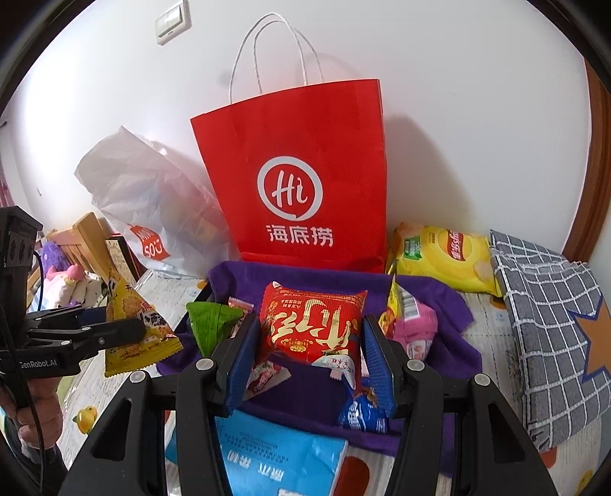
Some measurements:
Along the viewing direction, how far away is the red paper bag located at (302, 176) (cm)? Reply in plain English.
About 25.0 cm.
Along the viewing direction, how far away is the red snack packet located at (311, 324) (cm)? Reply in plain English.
About 10.4 cm.
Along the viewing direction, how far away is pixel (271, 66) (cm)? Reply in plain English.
About 26.7 cm.
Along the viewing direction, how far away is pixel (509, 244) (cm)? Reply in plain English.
About 29.6 cm.
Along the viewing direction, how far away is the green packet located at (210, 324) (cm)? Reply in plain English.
About 25.8 cm.
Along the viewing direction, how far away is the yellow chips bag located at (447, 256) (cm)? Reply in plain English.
About 29.7 cm.
